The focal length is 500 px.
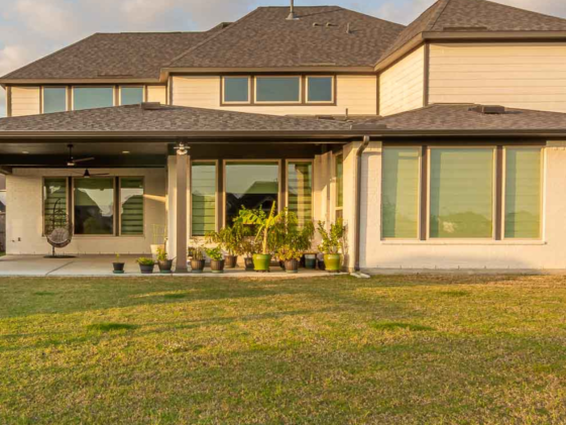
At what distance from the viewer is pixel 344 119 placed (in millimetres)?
11126

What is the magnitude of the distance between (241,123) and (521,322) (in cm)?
579

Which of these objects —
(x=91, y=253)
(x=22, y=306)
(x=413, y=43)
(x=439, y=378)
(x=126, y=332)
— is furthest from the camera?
(x=91, y=253)

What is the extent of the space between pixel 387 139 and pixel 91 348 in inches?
269

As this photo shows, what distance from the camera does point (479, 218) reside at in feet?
32.4

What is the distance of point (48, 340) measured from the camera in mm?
4565

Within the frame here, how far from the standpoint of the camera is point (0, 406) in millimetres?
3042

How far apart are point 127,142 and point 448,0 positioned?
28.5ft

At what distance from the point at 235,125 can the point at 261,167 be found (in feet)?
7.01

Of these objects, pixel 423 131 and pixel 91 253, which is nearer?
pixel 423 131

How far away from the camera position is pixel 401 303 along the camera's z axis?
22.5ft

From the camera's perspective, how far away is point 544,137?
971 centimetres

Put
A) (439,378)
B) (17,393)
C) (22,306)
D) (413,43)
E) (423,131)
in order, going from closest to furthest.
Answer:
(17,393), (439,378), (22,306), (423,131), (413,43)

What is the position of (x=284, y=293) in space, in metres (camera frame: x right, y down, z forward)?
(-0.02, 1.18, 7.62)

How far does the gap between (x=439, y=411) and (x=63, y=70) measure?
44.7 feet

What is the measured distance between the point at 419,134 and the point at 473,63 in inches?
123

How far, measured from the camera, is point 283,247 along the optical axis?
34.1 feet

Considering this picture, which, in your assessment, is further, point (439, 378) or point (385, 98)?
point (385, 98)

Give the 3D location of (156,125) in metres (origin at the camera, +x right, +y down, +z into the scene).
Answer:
(-2.44, -1.68, 9.23)

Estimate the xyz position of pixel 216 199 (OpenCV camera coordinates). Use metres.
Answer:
(-1.55, -0.32, 11.29)

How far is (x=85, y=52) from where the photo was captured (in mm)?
14578

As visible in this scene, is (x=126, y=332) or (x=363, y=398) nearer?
(x=363, y=398)

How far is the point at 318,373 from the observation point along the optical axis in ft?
13.0
